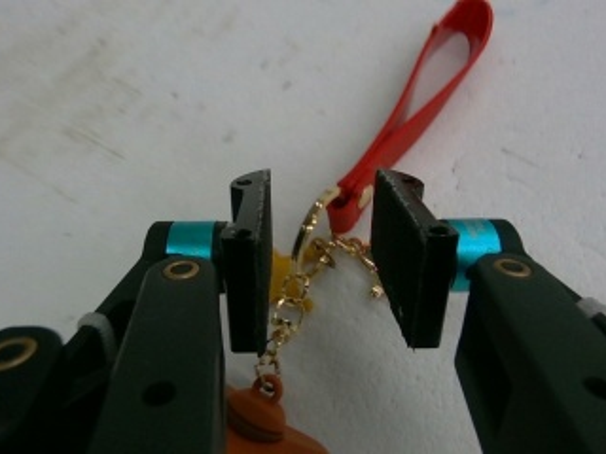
Measured from the camera, the farther of the spot at pixel 521,216 and the spot at pixel 137,87 is the spot at pixel 137,87.
The spot at pixel 525,222 appears at a camera distance of 5.3 inches.
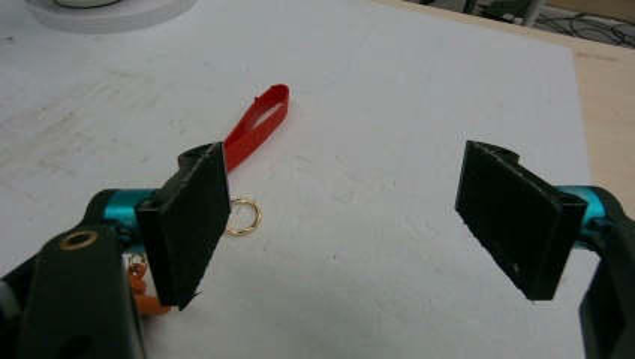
Measured from the camera, the farther of the spot at pixel 68,178 and the spot at pixel 581,216 is the spot at pixel 68,178.
The spot at pixel 147,23 appears at a camera distance of 12.6 inches.
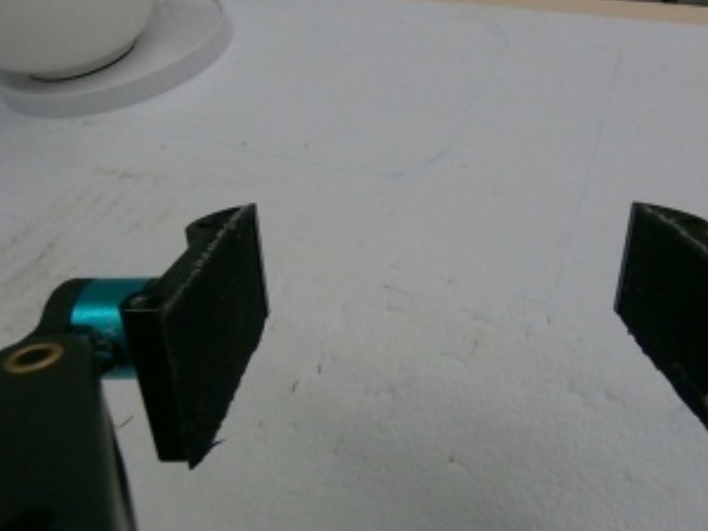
Measured from the camera, the farther of the spot at pixel 359,319 and the spot at pixel 388,50 is the spot at pixel 388,50.
The spot at pixel 159,86 appears at a camera distance of 13.7 inches.
